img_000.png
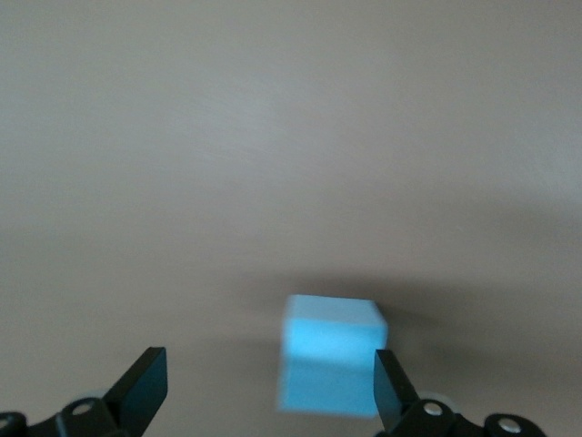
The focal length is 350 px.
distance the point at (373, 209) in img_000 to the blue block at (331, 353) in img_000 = 116mm
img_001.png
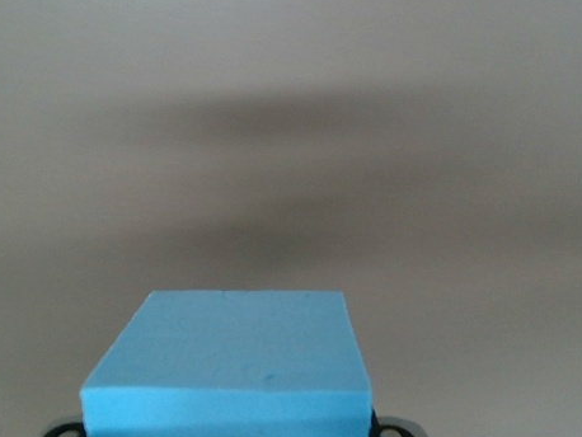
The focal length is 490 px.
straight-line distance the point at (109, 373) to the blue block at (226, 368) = 26mm
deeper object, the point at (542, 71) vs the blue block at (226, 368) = the point at (542, 71)
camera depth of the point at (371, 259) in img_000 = 265mm
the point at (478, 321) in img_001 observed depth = 381mm
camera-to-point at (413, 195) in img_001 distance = 342mm
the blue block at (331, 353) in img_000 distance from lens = 185mm
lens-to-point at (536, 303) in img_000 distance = 261mm
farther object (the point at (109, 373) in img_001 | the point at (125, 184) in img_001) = the point at (125, 184) in img_001
